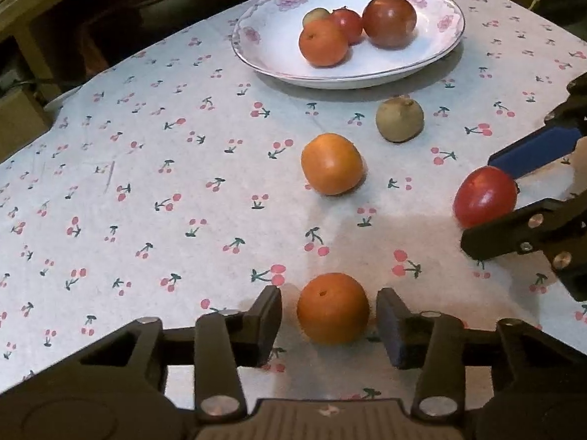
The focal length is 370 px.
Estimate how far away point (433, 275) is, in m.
0.172
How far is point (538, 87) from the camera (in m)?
0.239
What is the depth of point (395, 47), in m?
0.273
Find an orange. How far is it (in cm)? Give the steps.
Location: (333, 308)
Endpoints: (296, 312), (369, 305)
Size in pixels = √((369 - 296)² + (312 - 305)²) = 73 px
Real size ≈ 3.0 cm
Depth = focal length · real size / size in pixels = 370 · 3.0 / 73 = 15.2 cm
